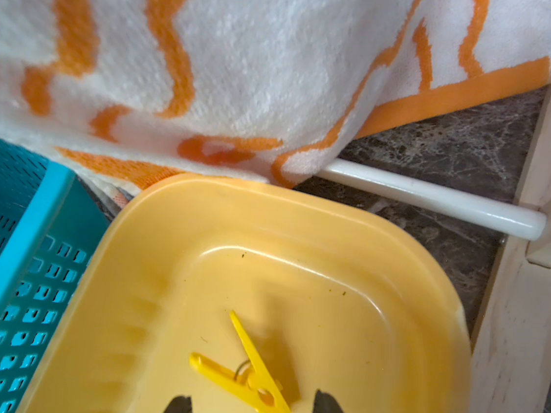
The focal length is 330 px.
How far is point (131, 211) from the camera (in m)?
0.166
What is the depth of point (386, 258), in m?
0.140
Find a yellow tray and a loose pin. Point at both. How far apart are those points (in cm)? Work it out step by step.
Yellow tray: pixel (288, 199), depth ≈ 14.8 cm
Loose pin: pixel (256, 380), depth ≈ 17.2 cm
Difference across the image ≈ 8.7 cm
Depth difference = 17.2 - 14.8 = 2.4 cm
Distance = √(difference across the image² + depth difference²) = √(8.7² + 2.4²) = 9.0 cm
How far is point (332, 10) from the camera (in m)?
0.088
